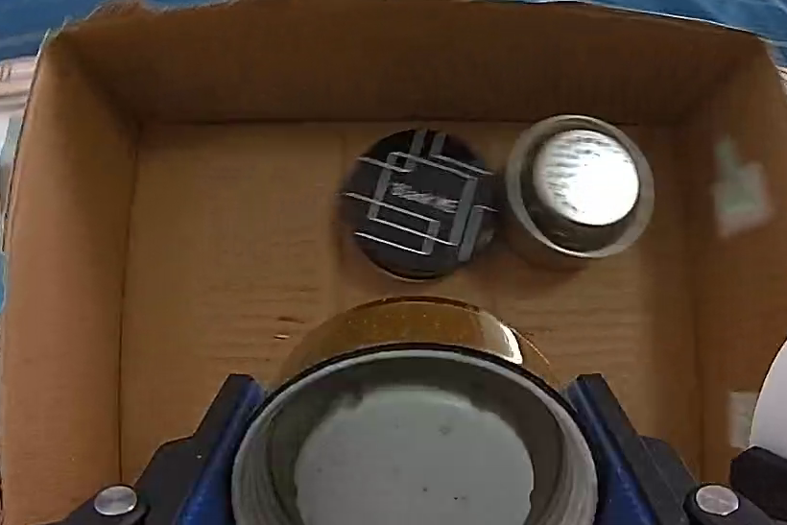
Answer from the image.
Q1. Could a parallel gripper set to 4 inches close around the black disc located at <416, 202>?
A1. yep

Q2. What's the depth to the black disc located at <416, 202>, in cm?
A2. approximately 28.0 centimeters

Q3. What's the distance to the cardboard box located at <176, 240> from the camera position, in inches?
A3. approximately 11.5 inches

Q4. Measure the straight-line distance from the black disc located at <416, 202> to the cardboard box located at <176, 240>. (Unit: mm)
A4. approximately 129 millimeters

